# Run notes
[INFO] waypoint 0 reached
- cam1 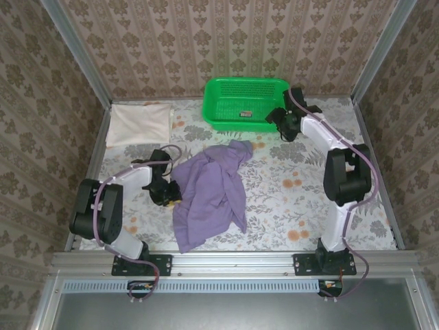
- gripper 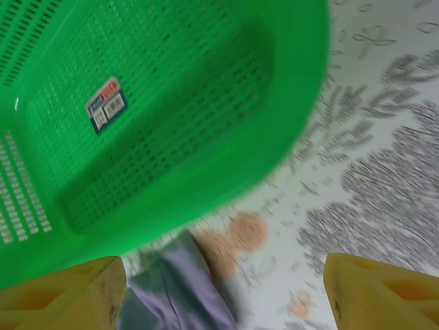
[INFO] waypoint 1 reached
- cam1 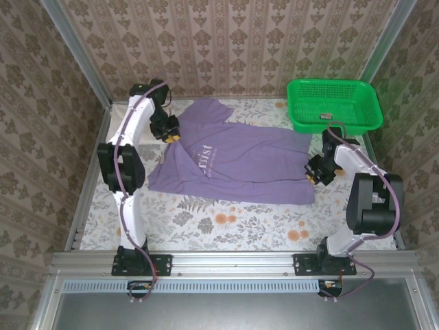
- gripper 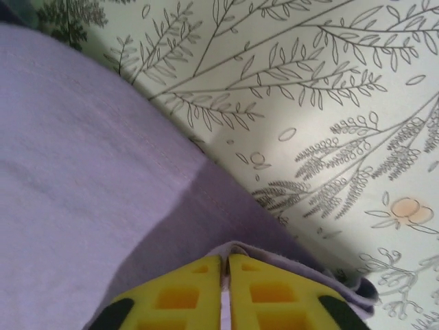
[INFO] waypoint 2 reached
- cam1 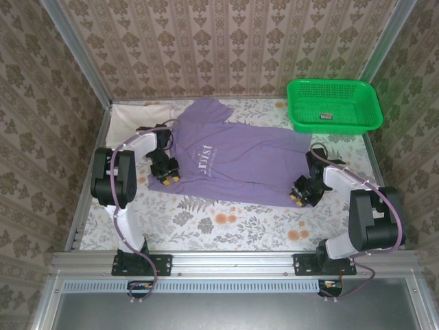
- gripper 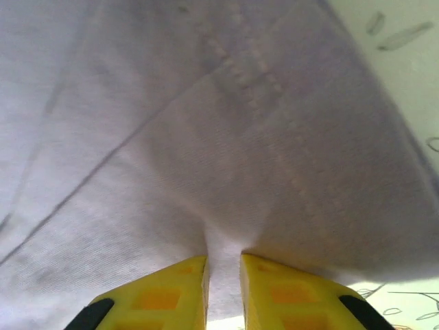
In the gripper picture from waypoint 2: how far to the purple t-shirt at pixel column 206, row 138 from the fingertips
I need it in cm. approx. 4.7 centimetres
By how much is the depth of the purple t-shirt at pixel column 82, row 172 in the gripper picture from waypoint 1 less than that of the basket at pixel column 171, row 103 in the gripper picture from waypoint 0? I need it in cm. 8.7 centimetres
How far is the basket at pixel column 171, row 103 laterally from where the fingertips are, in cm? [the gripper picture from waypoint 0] left: 4.1 centimetres
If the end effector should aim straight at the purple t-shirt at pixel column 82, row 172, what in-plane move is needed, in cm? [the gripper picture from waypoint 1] left: 7.2 centimetres, then up: 1.1 centimetres
